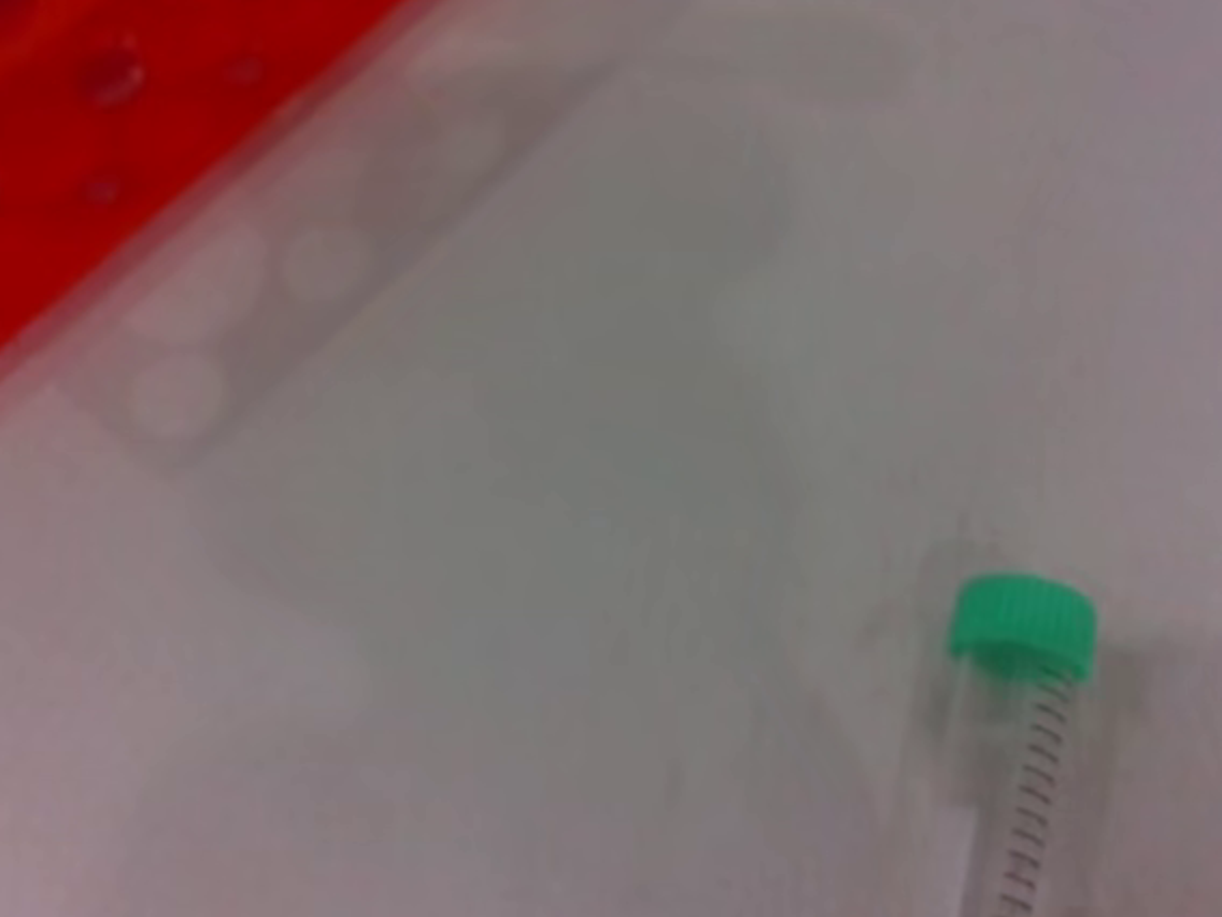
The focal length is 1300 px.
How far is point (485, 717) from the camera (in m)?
0.228
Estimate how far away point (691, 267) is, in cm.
26.3
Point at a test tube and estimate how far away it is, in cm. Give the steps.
Pixel: (969, 896)
Endpoints: (933, 787), (1063, 806)
Size in pixels = √((1063 − 933)² + (806 − 787)²) = 131 px
Physical size ≈ 2.1 cm
Depth = focal length × physical size / size in pixels = 1300 × 2.1 / 131 = 20.8 cm
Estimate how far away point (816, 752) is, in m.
0.225
